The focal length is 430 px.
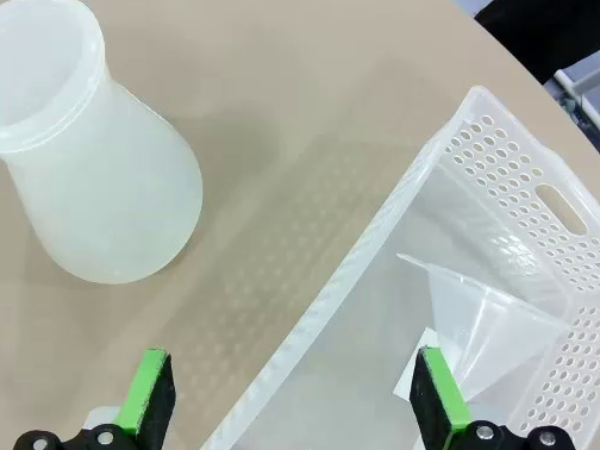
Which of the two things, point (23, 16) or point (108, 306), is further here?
point (108, 306)

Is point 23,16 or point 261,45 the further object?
point 261,45

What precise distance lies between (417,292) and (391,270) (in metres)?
0.02

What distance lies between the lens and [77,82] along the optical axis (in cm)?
9.3

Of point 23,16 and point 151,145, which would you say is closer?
point 23,16

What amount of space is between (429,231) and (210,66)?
0.620 ft

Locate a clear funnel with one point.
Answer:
(482, 325)

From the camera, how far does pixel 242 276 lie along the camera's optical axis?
259mm

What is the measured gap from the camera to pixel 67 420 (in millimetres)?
221

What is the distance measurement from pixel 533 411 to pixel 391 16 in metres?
0.33

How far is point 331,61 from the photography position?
0.30m

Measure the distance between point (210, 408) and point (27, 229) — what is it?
6.33 inches

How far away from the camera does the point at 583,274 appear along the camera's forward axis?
0.29 meters

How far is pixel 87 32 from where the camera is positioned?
3.72 inches

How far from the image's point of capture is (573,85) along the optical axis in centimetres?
157.0

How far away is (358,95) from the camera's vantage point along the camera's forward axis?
0.30 m

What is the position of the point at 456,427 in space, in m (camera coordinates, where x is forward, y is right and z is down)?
(0.092, 0.039, 0.049)

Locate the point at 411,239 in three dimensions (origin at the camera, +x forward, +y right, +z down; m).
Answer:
(0.287, 0.076, 0.010)
